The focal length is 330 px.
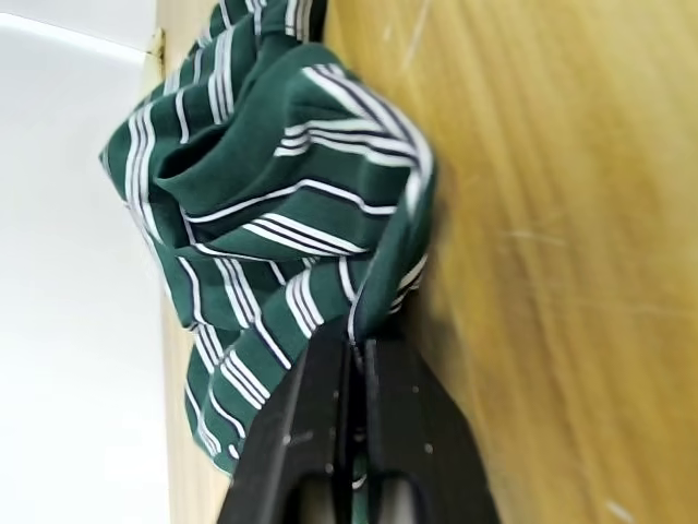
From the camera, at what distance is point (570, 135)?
75 mm

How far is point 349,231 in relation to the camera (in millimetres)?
99

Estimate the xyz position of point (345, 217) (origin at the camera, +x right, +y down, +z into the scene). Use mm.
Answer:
(-3, -19, 100)

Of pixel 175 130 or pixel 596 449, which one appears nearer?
pixel 596 449

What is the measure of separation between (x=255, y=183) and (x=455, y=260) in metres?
0.074

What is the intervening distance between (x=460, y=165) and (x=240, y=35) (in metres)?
0.121

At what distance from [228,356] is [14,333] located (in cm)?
60.5

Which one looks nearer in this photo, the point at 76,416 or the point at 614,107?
the point at 614,107

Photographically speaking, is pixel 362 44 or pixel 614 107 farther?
pixel 362 44

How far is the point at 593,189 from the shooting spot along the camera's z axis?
2.80 inches

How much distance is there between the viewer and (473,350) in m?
0.090

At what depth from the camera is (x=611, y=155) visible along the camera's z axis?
69 millimetres

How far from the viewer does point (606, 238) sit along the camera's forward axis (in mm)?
69

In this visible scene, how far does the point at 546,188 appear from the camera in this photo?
0.255 ft

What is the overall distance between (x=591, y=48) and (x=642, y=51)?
0.011m

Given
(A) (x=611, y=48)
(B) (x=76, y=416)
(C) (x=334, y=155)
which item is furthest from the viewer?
(B) (x=76, y=416)

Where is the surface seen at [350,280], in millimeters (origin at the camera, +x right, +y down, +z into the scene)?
(-1, 0, 99)

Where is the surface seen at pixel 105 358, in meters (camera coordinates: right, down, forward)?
(-0.422, 0.133, 0.560)

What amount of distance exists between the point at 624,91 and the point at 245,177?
0.109m

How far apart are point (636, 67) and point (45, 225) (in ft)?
2.551

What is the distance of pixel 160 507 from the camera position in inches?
21.23

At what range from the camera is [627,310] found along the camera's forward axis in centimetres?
6.6

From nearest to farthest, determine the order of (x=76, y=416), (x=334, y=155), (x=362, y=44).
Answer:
(x=334, y=155)
(x=362, y=44)
(x=76, y=416)
